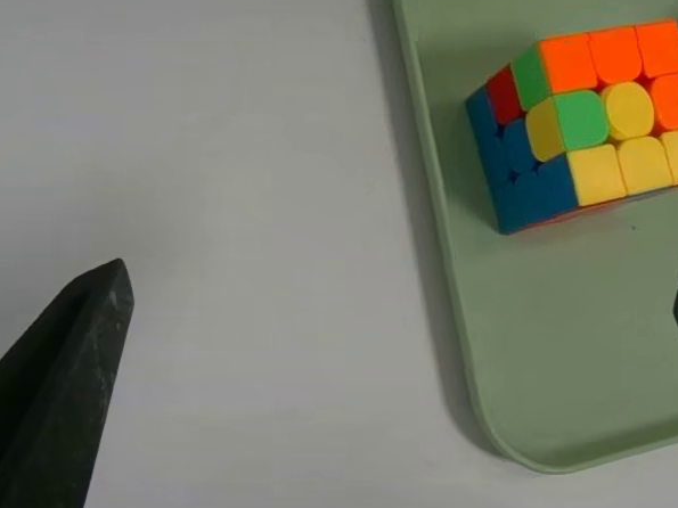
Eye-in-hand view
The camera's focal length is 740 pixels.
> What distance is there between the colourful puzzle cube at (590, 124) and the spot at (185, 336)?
Around 6 in.
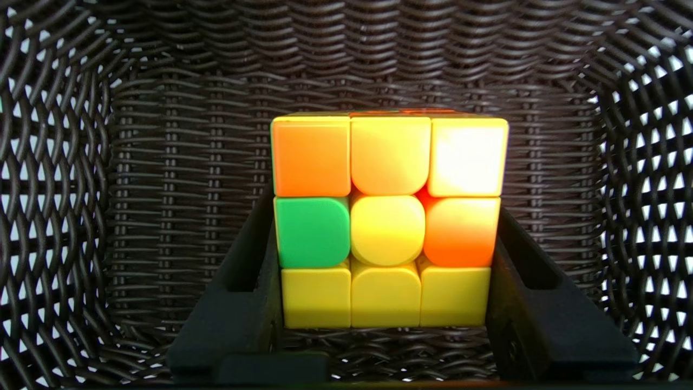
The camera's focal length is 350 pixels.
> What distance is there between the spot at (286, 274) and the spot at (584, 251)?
Around 6 in.
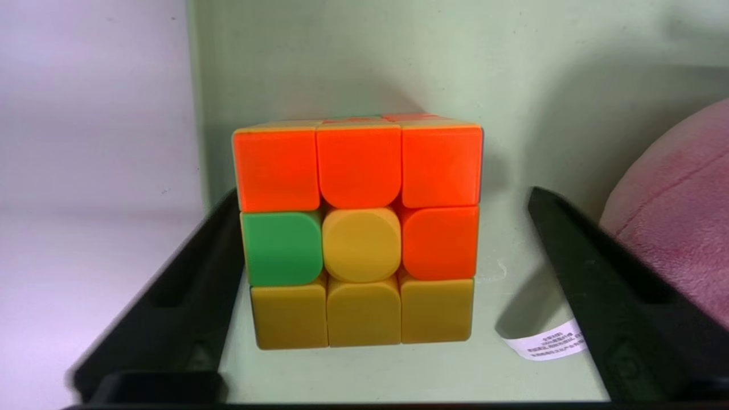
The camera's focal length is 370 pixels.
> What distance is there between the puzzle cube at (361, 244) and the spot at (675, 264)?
Around 3 in.
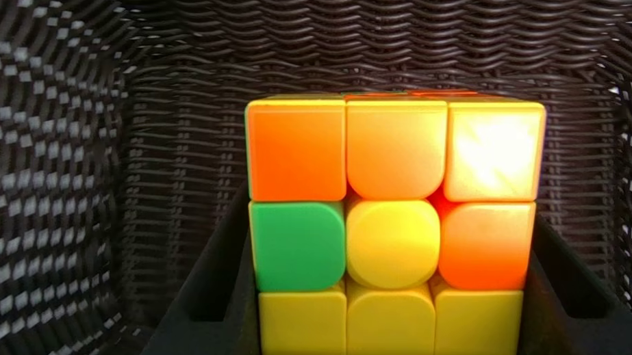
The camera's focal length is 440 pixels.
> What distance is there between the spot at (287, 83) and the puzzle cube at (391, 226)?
Around 5 in.
